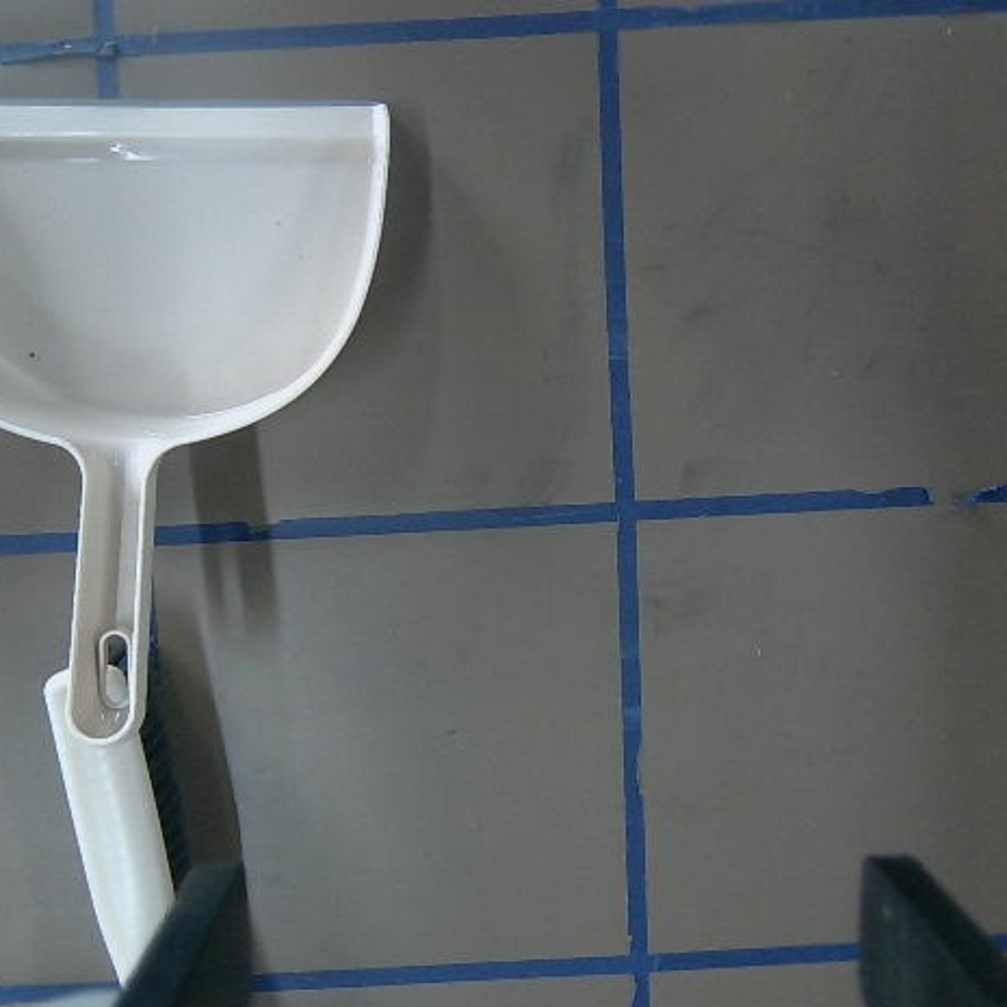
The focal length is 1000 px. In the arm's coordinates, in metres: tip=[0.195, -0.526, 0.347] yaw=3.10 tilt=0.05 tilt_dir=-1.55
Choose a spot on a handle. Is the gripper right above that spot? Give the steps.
Handle: at (107, 704)
Spot straight below the gripper: (503, 607)
Error right in the image ≈ -0.172 m
Error up in the image ≈ -0.029 m
Image right, in the arm's axes = (cos(yaw), sin(yaw)) = (cos(3.10), sin(3.10)) = (-0.999, 0.042)
Image up, in the arm's axes = (-sin(yaw), cos(yaw)) = (-0.042, -0.999)
Move = error right · image right + error up · image up = -0.172 · (-0.999, 0.042) + (-0.029) · (-0.042, -0.999) = (0.173, 0.022) m
New position = tip + move = (0.195, -0.526) + (0.173, 0.022) = (0.368, -0.504) m
Distance to move = √(0.173² + 0.022²) = 0.174 m
Lined up (within 0.02 m)? 0.174 ≥ 0.02, so no
